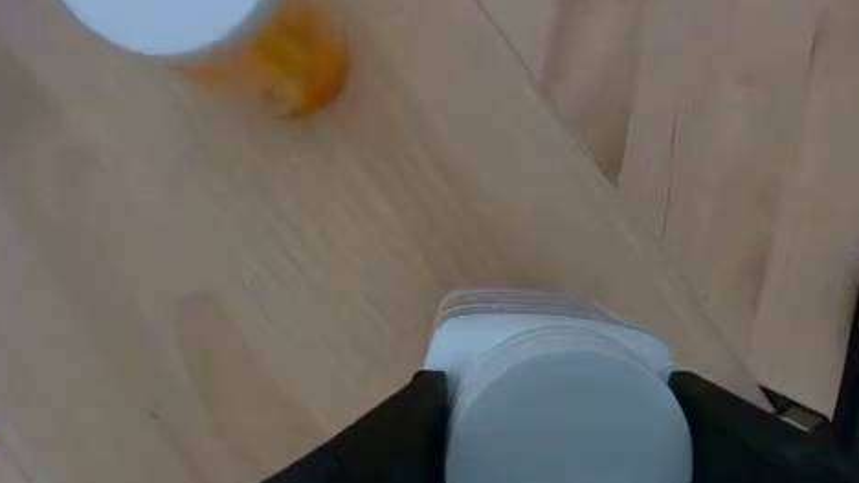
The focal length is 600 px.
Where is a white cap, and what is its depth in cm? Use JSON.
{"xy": [166, 11], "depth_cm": 10.8}
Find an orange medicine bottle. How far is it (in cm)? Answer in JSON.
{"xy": [210, 19], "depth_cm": 10.8}
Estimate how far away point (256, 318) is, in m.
0.180
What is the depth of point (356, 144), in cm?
17.7
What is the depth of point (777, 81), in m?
0.328
